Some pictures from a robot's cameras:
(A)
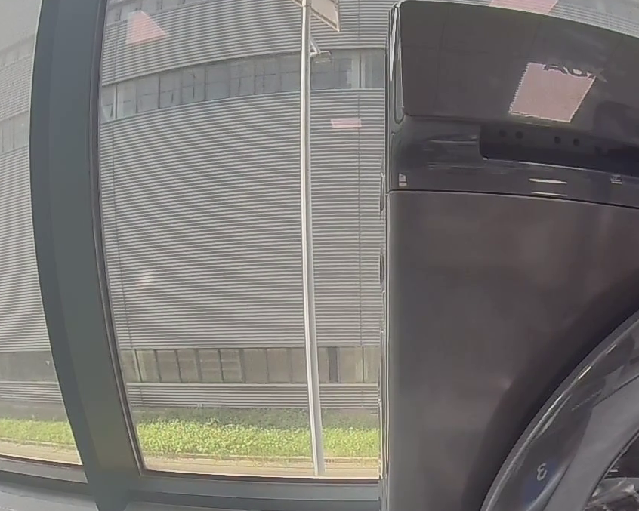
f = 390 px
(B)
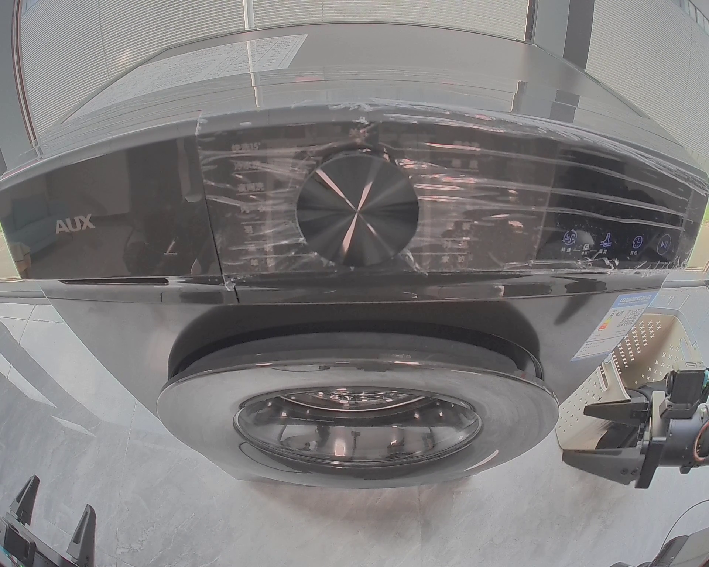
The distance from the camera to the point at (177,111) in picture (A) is 94.6 cm.
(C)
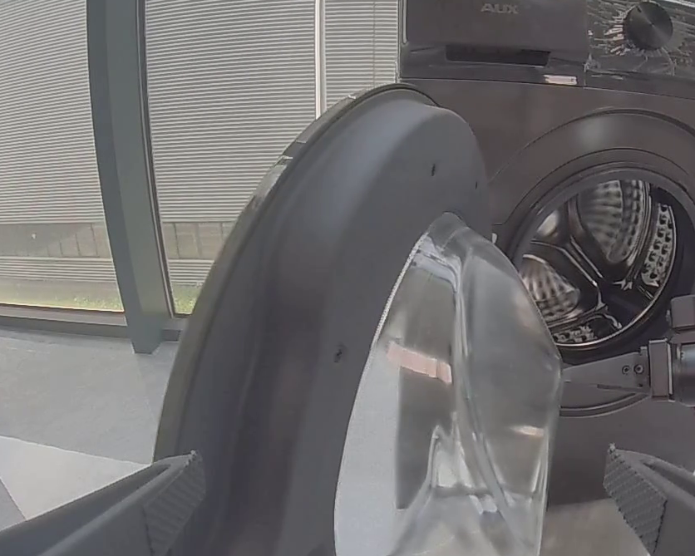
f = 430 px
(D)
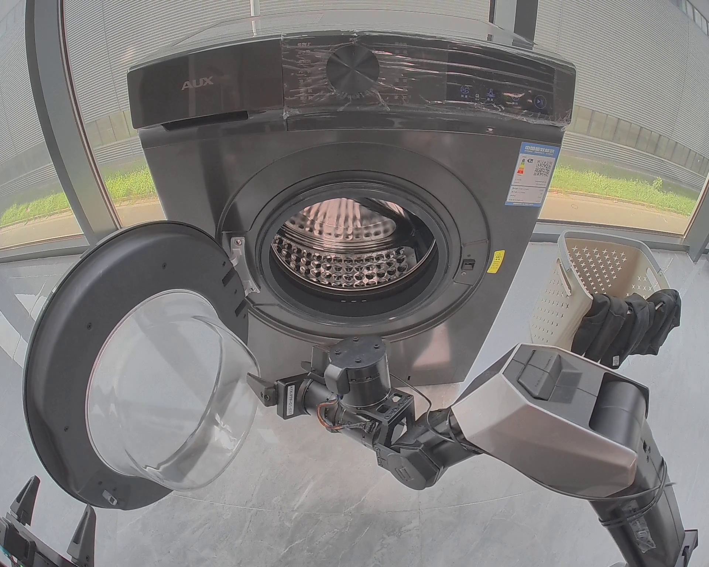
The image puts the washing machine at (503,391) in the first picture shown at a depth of 22.5 cm.
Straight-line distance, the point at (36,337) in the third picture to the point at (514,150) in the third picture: 160.8 cm.
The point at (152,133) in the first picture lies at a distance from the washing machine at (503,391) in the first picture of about 98.3 cm.
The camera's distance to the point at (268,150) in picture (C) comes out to 114.3 cm.
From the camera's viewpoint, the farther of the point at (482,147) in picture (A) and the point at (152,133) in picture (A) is the point at (152,133) in picture (A).
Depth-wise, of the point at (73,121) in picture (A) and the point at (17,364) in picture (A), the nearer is the point at (73,121) in picture (A).
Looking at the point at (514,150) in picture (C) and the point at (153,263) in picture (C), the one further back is the point at (153,263) in picture (C).
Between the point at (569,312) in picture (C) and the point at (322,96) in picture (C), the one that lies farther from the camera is the point at (322,96) in picture (C).
